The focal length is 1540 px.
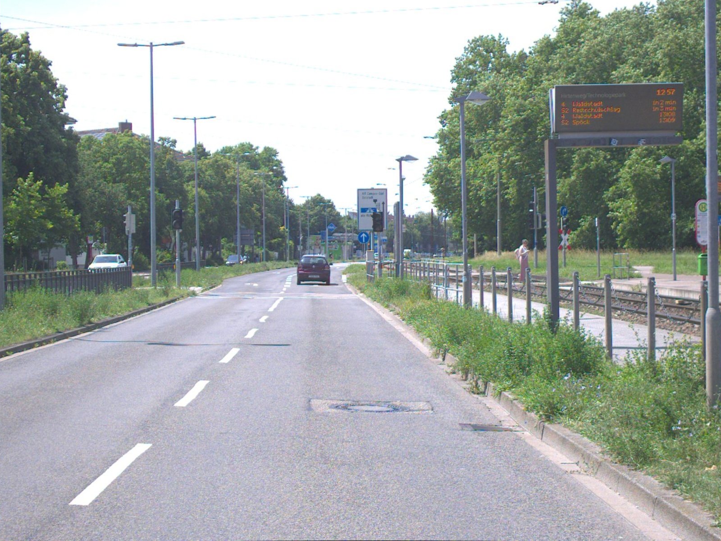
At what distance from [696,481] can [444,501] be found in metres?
1.57

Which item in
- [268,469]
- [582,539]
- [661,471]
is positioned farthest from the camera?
[268,469]

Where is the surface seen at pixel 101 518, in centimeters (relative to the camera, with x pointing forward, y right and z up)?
(893, -150, -142)

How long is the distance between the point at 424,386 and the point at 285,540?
10295 millimetres

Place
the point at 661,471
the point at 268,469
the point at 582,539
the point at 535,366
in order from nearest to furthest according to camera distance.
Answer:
the point at 582,539
the point at 661,471
the point at 268,469
the point at 535,366

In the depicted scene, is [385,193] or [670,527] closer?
[670,527]

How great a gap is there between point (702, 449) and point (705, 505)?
6.04 ft

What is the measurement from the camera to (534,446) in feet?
42.1

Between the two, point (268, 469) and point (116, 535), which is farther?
point (268, 469)

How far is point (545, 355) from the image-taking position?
16.3 meters

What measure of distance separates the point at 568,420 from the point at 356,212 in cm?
6472

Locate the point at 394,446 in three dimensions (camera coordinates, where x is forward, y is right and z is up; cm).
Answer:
(1276, 29, -144)

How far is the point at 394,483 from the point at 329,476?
50 cm

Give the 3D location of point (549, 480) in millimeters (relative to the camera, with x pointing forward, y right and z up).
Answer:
(10644, 1305, -1437)

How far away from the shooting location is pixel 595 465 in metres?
10.7

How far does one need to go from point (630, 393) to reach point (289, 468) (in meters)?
3.70

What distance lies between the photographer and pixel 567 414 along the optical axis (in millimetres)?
12860

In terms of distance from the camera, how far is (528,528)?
28.5 ft

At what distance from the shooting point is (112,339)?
27.8 meters

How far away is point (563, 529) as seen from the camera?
345 inches

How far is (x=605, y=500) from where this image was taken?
384 inches

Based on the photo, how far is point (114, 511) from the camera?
9188 mm

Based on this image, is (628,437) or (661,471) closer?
(661,471)
